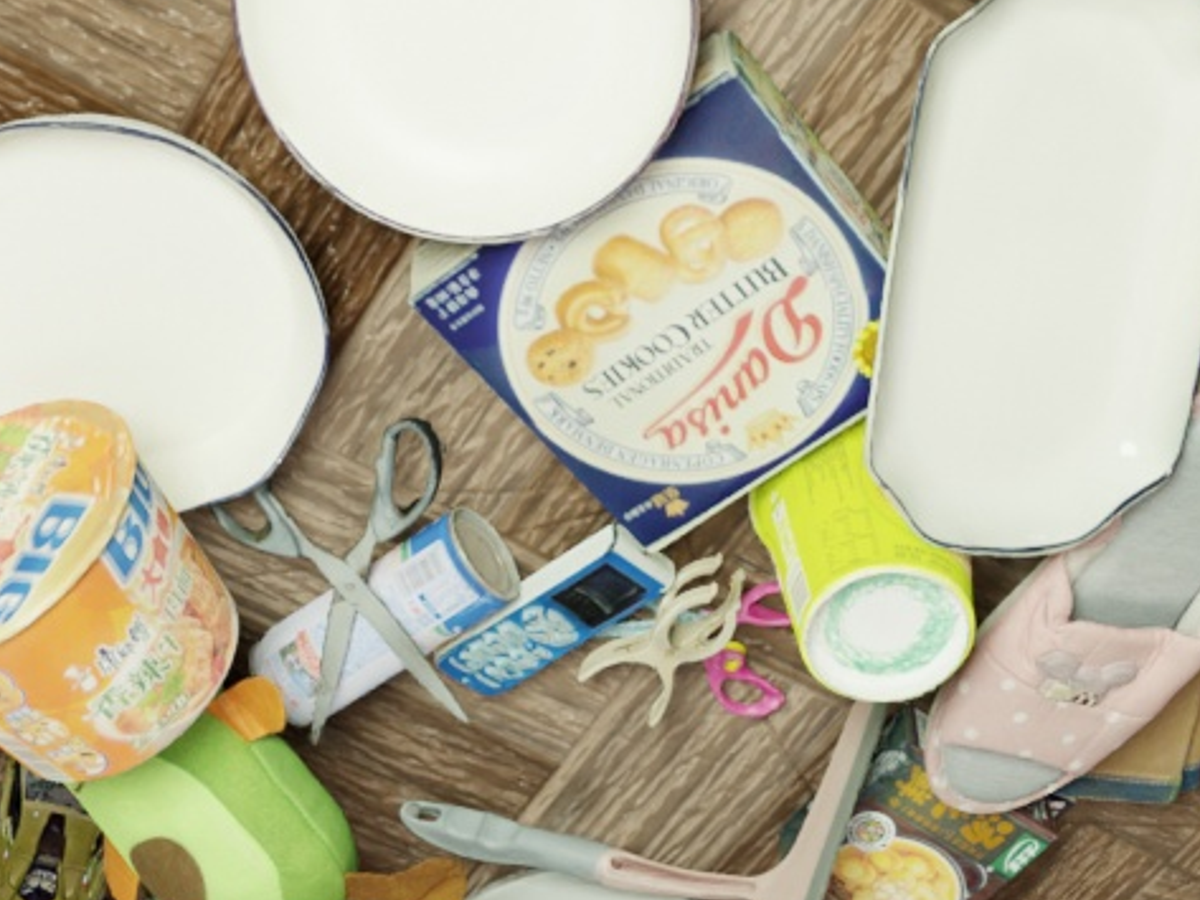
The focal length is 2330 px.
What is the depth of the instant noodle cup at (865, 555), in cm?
110.3
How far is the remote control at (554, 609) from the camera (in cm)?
116.4
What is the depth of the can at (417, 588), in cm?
115.2
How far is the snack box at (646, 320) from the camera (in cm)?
105.7
